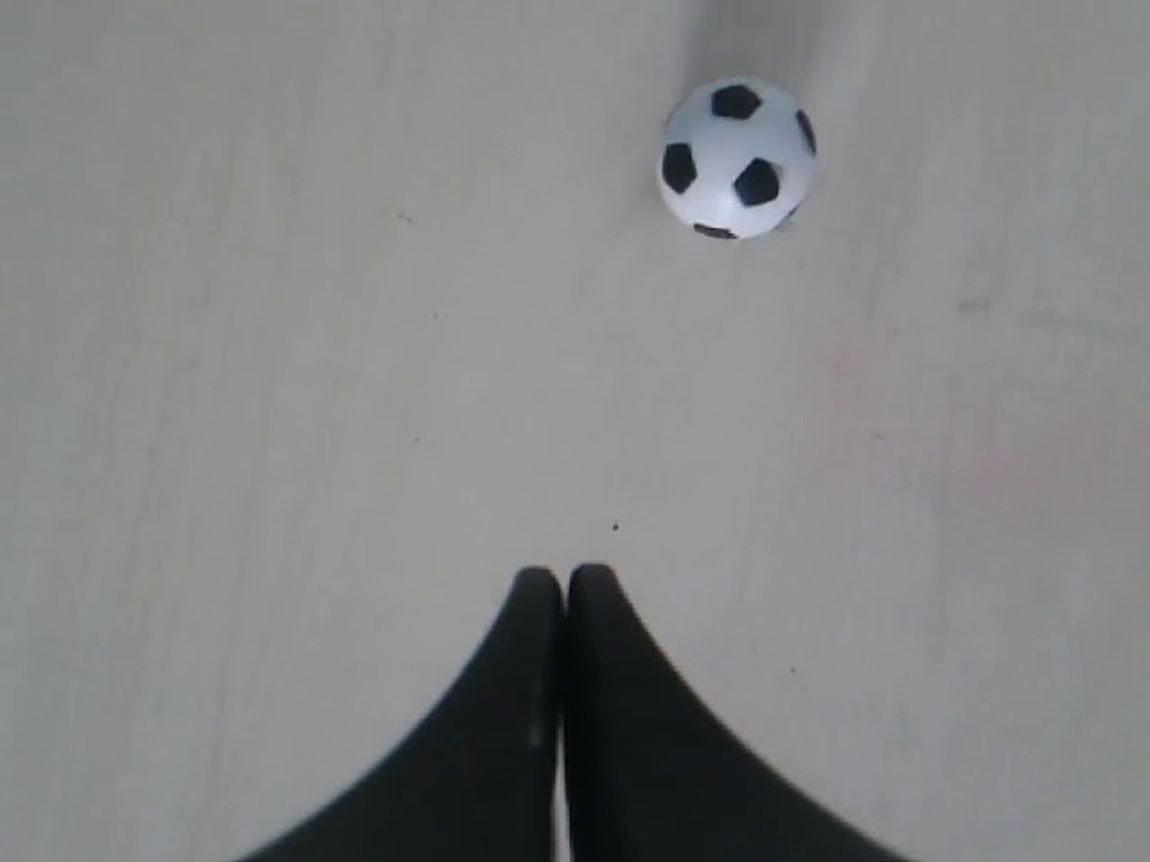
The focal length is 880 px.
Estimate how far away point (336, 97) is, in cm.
21.4
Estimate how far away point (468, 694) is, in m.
0.08
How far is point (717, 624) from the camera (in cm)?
22.6
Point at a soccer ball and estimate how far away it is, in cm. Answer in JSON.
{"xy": [741, 155], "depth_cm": 18.4}
